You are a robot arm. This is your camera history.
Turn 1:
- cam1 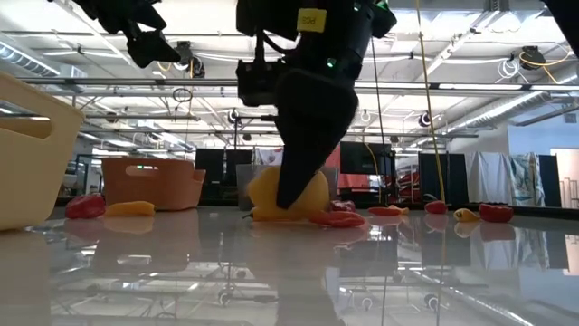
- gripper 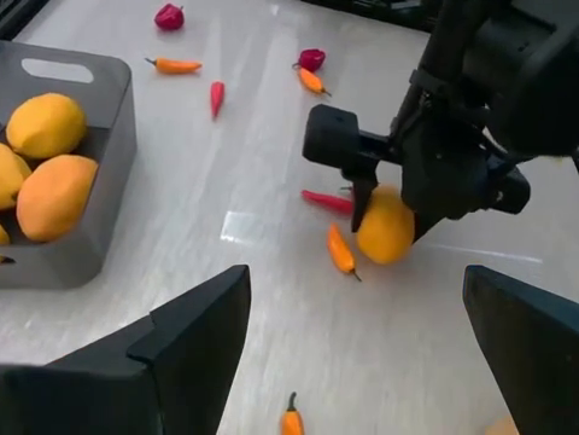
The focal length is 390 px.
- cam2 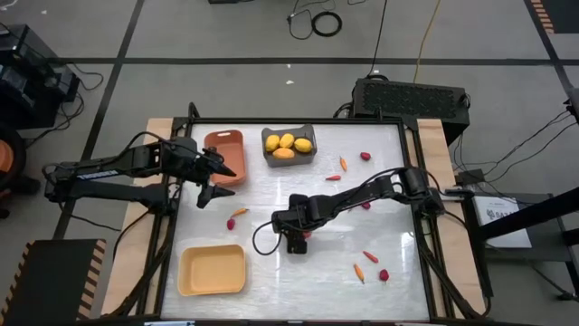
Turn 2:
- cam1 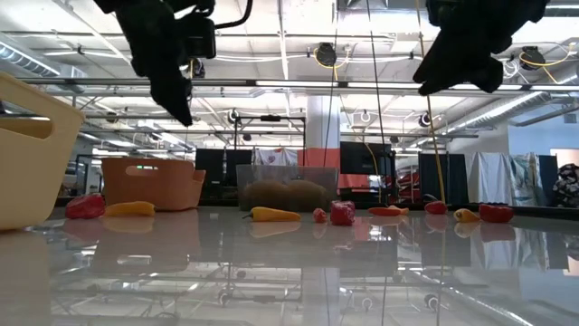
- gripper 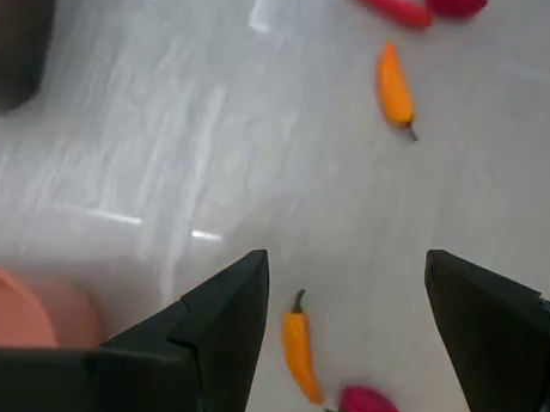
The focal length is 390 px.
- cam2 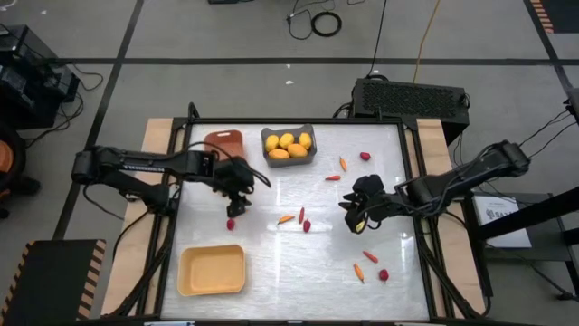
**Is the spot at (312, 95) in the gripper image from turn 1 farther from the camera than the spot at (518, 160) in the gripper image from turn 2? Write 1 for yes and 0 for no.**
1

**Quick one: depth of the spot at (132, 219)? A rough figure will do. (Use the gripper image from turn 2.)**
about 223 mm

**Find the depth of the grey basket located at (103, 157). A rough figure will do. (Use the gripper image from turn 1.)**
about 303 mm

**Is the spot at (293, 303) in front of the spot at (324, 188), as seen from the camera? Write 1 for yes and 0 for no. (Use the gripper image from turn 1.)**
1

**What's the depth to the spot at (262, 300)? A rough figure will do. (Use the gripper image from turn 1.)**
about 336 mm

